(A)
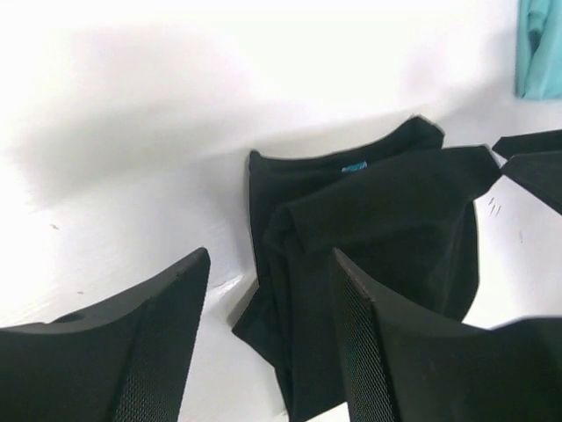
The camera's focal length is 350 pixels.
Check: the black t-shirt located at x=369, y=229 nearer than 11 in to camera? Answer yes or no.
yes
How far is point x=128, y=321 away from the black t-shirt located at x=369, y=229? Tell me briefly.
Somewhere around 6.4 in.
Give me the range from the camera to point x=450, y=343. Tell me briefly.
About 1.7 in from the camera.
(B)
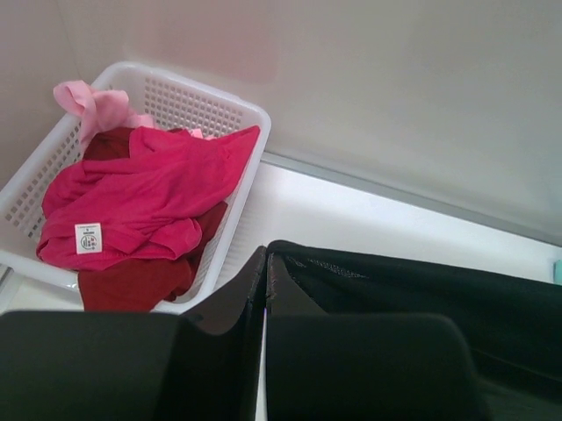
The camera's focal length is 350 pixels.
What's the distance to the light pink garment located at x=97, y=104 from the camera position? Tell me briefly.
Looks like 18.4 in.
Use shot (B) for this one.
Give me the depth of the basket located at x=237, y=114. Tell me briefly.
I'd estimate 21.7 in.
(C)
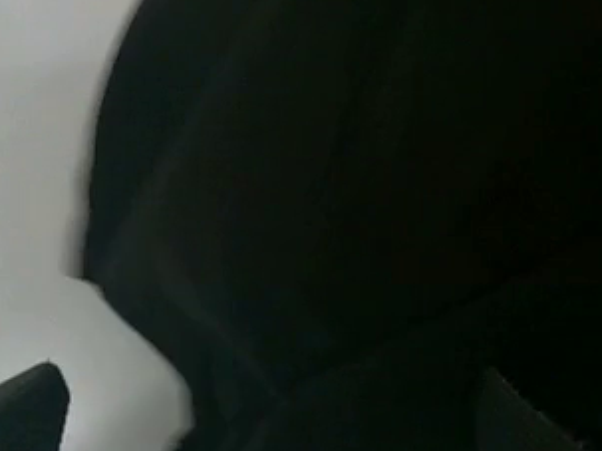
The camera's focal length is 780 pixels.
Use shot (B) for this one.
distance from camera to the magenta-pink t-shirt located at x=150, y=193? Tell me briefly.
Its depth is about 17.6 in.
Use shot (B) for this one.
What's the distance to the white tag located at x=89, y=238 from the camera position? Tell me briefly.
Somewhere near 14.8 in.
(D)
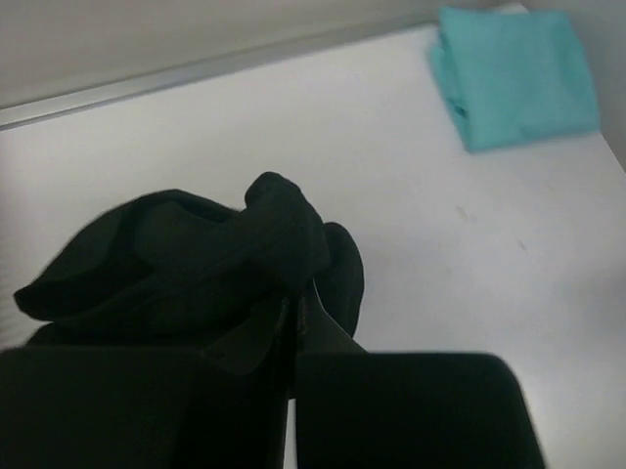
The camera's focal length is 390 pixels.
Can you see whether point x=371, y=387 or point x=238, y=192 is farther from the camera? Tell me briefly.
My answer is point x=238, y=192.
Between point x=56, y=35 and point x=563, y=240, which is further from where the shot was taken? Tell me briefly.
Farther: point x=563, y=240
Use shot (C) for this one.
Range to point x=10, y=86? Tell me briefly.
Close to 16.4 in.
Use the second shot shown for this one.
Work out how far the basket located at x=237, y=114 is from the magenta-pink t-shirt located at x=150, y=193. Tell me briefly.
Approximately 7.7 in.
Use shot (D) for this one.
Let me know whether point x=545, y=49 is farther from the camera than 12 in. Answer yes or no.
yes
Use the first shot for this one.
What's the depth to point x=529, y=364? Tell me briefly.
It's 1.3 in away.
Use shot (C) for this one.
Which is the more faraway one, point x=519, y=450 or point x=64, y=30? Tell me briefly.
Point x=64, y=30, I'd say.
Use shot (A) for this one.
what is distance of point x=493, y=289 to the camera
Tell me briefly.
Point x=493, y=289 sits about 16.8 in away.
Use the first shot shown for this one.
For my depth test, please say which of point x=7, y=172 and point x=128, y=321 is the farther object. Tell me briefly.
It's point x=7, y=172.
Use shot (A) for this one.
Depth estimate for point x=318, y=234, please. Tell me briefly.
About 8.0 in from the camera.
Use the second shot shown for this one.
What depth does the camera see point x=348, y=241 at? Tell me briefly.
Depth: 23.3 in.
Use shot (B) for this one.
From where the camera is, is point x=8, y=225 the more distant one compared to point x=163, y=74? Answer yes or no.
no
